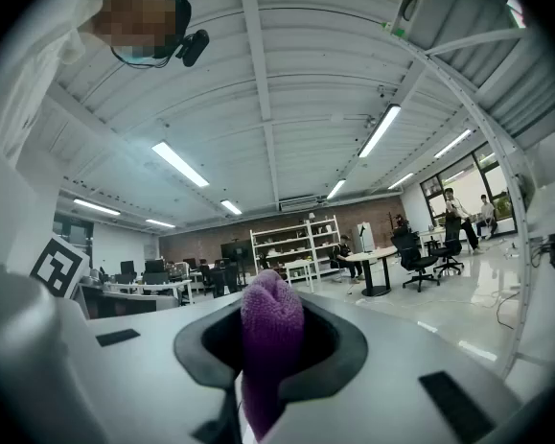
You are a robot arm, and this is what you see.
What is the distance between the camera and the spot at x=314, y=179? 3.79 m
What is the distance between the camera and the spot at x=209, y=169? 2.49 m
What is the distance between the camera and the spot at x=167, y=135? 1.48 m
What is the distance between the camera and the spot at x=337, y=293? 2.68 m
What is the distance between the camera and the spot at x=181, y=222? 4.85 m
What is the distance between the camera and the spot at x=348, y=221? 4.83 m
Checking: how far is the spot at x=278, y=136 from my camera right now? 2.06 m
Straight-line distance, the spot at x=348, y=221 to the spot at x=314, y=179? 2.14 m
